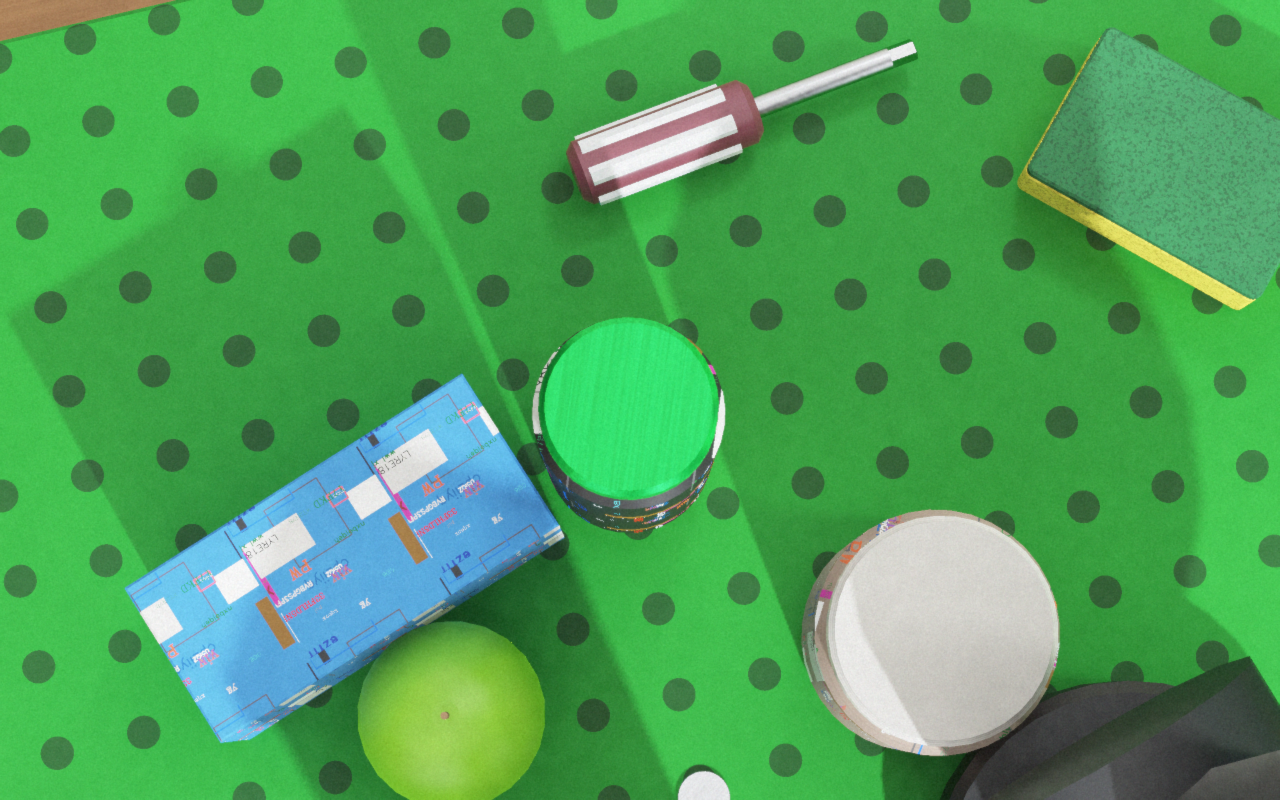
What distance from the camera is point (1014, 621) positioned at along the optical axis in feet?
2.948

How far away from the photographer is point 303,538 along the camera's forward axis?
3.037ft

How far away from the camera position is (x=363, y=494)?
0.927m

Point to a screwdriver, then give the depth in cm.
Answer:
[701, 128], 98.9 cm

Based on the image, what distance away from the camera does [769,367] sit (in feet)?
3.300

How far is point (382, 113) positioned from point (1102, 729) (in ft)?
1.134

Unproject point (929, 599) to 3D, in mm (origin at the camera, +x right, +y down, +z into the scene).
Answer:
(94, 65, 899)

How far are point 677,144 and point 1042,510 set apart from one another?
187 mm

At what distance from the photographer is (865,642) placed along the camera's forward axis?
0.898m

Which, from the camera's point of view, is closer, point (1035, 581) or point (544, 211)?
point (1035, 581)

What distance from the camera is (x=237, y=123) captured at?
1.015 m

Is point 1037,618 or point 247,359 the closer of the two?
point 1037,618

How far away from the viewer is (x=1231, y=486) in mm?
1002

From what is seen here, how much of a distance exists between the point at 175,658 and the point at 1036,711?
29.6cm

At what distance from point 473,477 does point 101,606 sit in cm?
16.1

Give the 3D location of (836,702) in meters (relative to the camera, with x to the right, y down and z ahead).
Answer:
(0.065, 0.101, 0.918)

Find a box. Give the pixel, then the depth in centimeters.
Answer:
(344, 562), 92.5 centimeters

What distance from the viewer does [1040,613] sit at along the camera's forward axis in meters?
0.899
